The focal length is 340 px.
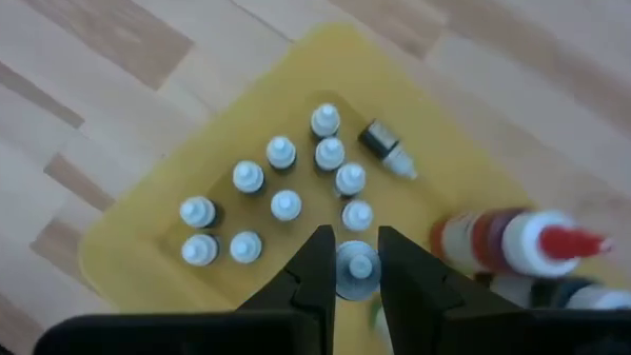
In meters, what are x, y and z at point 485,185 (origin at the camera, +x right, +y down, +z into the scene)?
(0.124, 0.006, 0.247)

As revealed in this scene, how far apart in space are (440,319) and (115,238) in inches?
9.06

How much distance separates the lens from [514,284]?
0.554 feet

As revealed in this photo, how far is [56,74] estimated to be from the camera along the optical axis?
0.243 meters

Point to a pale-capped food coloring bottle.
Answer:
(358,264)

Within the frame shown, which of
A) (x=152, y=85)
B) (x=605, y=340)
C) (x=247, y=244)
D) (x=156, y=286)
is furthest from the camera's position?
(x=152, y=85)

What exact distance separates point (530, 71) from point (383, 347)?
0.235 meters

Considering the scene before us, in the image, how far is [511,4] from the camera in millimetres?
271

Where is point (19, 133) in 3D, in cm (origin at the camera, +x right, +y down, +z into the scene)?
(-20.2, -3.0, 23.6)

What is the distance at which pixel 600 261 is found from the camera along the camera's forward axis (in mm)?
243

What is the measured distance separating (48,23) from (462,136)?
0.312 metres

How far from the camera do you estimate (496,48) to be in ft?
0.869

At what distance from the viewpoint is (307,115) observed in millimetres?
248

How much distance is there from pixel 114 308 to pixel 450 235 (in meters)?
0.219

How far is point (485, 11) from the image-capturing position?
0.269m

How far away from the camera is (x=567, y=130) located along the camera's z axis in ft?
0.845

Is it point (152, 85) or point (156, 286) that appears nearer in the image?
point (156, 286)

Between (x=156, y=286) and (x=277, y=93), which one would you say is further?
(x=277, y=93)
